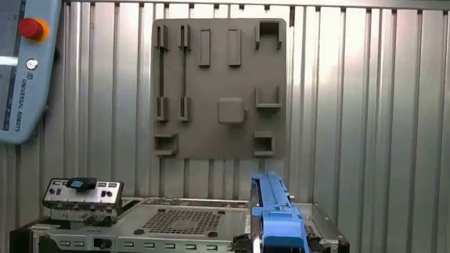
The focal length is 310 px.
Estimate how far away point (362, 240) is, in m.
0.490
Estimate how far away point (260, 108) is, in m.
0.482
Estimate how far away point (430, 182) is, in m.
0.486
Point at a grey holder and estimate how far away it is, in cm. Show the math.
Location: (217, 72)
Endpoints: (219, 19), (219, 158)
Span in the image = 158 - 19 = 139 px
True span: about 21.6 cm
Distance = focal length * true span / span in the image = 310 * 21.6 / 139 = 48.2 cm
